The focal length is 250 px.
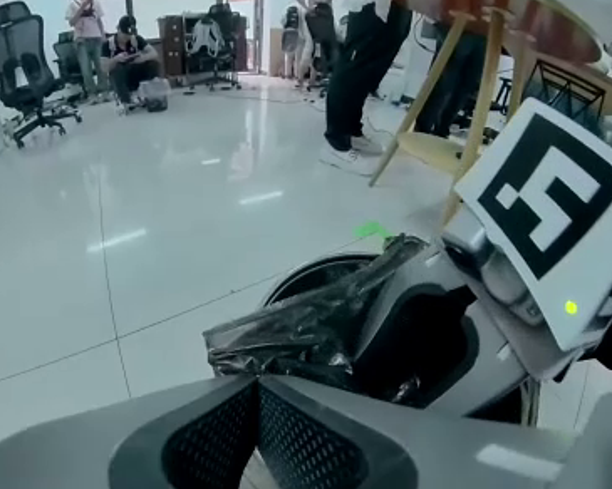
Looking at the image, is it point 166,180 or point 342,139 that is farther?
point 342,139

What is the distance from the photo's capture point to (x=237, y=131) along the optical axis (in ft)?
5.00

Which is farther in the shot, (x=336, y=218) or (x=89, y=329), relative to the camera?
(x=336, y=218)

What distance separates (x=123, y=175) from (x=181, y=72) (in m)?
3.10

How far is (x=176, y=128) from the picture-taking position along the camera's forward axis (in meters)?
1.51

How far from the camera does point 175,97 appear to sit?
244.2cm

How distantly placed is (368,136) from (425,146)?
1.08 m

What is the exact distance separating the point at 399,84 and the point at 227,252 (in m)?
3.89

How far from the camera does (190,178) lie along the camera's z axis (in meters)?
0.97

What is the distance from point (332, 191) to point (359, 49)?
0.73 meters

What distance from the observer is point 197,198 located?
2.806ft

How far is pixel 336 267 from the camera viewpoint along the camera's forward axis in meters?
0.26

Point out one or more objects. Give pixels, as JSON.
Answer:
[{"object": "black bag", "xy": [290, 329]}]

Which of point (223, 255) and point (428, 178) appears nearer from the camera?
point (223, 255)

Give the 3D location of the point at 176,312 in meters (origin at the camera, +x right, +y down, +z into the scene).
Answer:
(-0.281, 0.151, 0.496)

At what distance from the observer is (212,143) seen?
4.337ft

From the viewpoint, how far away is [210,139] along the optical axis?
53.38 inches

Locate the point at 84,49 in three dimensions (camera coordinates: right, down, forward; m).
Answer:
(-2.580, -2.541, 1.937)
